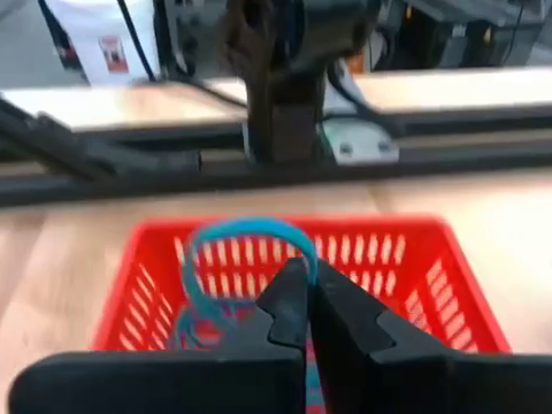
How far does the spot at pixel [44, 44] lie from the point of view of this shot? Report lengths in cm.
about 249 cm
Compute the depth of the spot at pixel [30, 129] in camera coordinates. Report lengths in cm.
about 23 cm
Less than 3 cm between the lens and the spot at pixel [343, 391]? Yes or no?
no
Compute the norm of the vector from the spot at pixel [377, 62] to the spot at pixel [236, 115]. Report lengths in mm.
about 1815 mm
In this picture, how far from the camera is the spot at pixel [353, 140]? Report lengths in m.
about 0.28 m
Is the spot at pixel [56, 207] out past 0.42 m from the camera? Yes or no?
no
